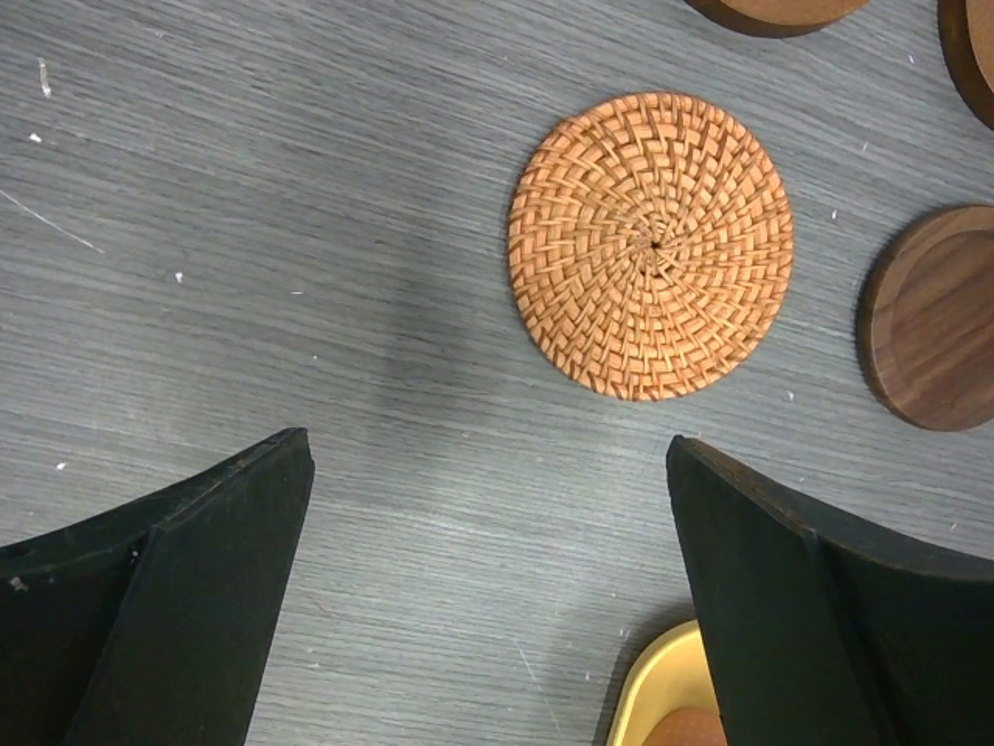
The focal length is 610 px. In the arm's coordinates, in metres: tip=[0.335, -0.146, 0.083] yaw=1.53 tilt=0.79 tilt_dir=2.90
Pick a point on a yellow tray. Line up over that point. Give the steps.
Yellow tray: at (668, 679)
Where the gripper would land: (452, 402)
Error right in the picture ≈ 0.085 m
Error up in the picture ≈ -0.111 m
Picture right, in the arm's axes = (cos(yaw), sin(yaw)) = (cos(1.53), sin(1.53)) = (0.041, 0.999)
Picture up, in the arm's axes = (-sin(yaw), cos(yaw)) = (-0.999, 0.041)
Move = error right · picture right + error up · picture up = 0.085 · (0.041, 0.999) + (-0.111) · (-0.999, 0.041) = (0.114, 0.080) m
Goal = tip + move = (0.335, -0.146) + (0.114, 0.080) = (0.449, -0.066) m
Distance to move = √(0.114² + 0.080²) = 0.139 m
Lined up before moving (within 0.02 m)? 0.139 ≥ 0.02, so no
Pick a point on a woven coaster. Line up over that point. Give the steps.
Woven coaster: at (649, 232)
Where the gripper would land: (452, 402)
Error right in the picture ≈ 0.069 m
Error up in the picture ≈ 0.060 m
Picture right, in the arm's axes = (cos(yaw), sin(yaw)) = (cos(1.53), sin(1.53)) = (0.041, 0.999)
Picture up, in the arm's axes = (-sin(yaw), cos(yaw)) = (-0.999, 0.041)
Move = error right · picture right + error up · picture up = 0.069 · (0.041, 0.999) + 0.060 · (-0.999, 0.041) = (-0.057, 0.071) m
Goal = tip + move = (0.335, -0.146) + (-0.057, 0.071) = (0.278, -0.075) m
Distance to move = √((-0.057)² + 0.071²) = 0.091 m
Lined up before moving (within 0.02 m)? 0.091 ≥ 0.02, so no
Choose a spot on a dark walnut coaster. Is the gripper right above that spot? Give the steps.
Dark walnut coaster: at (926, 310)
Where the gripper would land: (452, 402)
Error right in the picture ≈ 0.185 m
Error up in the picture ≈ 0.035 m
Picture right, in the arm's axes = (cos(yaw), sin(yaw)) = (cos(1.53), sin(1.53)) = (0.041, 0.999)
Picture up, in the arm's axes = (-sin(yaw), cos(yaw)) = (-0.999, 0.041)
Move = error right · picture right + error up · picture up = 0.185 · (0.041, 0.999) + 0.035 · (-0.999, 0.041) = (-0.027, 0.186) m
Goal = tip + move = (0.335, -0.146) + (-0.027, 0.186) = (0.308, 0.040) m
Distance to move = √((-0.027)² + 0.186²) = 0.188 m
Lined up (within 0.02 m)? 0.188 ≥ 0.02, so no
